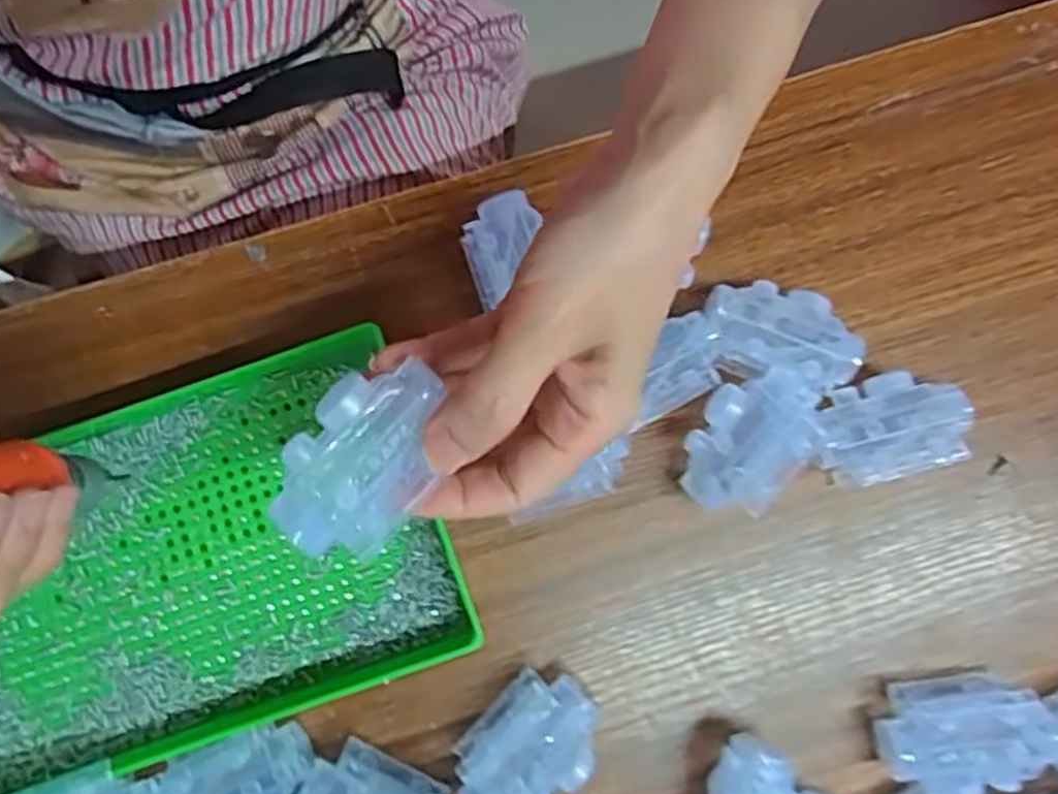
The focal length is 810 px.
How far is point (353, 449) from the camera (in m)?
0.259
